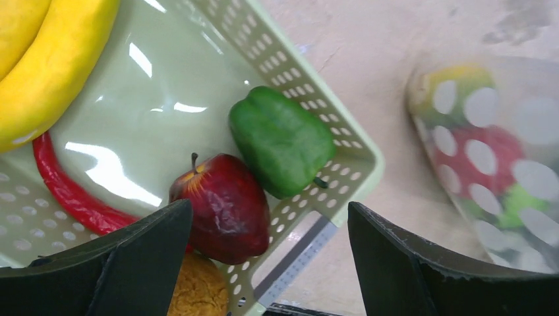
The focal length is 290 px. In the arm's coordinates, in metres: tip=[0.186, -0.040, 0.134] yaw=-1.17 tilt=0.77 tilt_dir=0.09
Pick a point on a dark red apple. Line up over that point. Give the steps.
Dark red apple: at (220, 187)
Going straight down, the gripper lands at: (246, 181)
Error right in the image ≈ -0.020 m
Error up in the image ≈ -0.003 m
Image right, in the arm's axes = (cos(yaw), sin(yaw)) = (cos(-1.17), sin(-1.17)) = (0.390, -0.921)
Image up, in the arm's axes = (-sin(yaw), cos(yaw)) = (0.921, 0.390)
Move = error right × image right + error up × image up = -0.020 × (0.390, -0.921) + (-0.003) × (0.921, 0.390) = (-0.011, 0.017) m
New position = tip + move = (0.186, -0.040) + (-0.011, 0.017) = (0.175, -0.023) m
Distance to move = √((-0.011)² + 0.017²) = 0.02025 m
Lined up already (within 0.02 m)? 0.02025 ≥ 0.02, so no
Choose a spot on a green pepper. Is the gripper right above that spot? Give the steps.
Green pepper: at (284, 139)
Going straight down, the gripper lands at: (246, 181)
Error right in the image ≈ 0.028 m
Error up in the image ≈ 0.032 m
Image right, in the arm's axes = (cos(yaw), sin(yaw)) = (cos(-1.17), sin(-1.17)) = (0.390, -0.921)
Image up, in the arm's axes = (-sin(yaw), cos(yaw)) = (0.921, 0.390)
Move = error right × image right + error up × image up = 0.028 × (0.390, -0.921) + 0.032 × (0.921, 0.390) = (0.040, -0.013) m
New position = tip + move = (0.186, -0.040) + (0.040, -0.013) = (0.226, -0.053) m
Distance to move = √(0.040² + (-0.013)²) = 0.042 m
Lined up (within 0.02 m)? 0.042 ≥ 0.02, so no
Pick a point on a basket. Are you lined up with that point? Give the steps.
Basket: at (41, 232)
Going straight down, the gripper lands at: (246, 181)
Error right in the image ≈ -0.134 m
Error up in the image ≈ -0.029 m
Image right, in the arm's axes = (cos(yaw), sin(yaw)) = (cos(-1.17), sin(-1.17)) = (0.390, -0.921)
Image up, in the arm's axes = (-sin(yaw), cos(yaw)) = (0.921, 0.390)
Move = error right × image right + error up × image up = -0.134 × (0.390, -0.921) + (-0.029) × (0.921, 0.390) = (-0.079, 0.112) m
New position = tip + move = (0.186, -0.040) + (-0.079, 0.112) = (0.107, 0.072) m
Distance to move = √((-0.079)² + 0.112²) = 0.137 m
Lined up (within 0.02 m)? 0.137 ≥ 0.02, so no
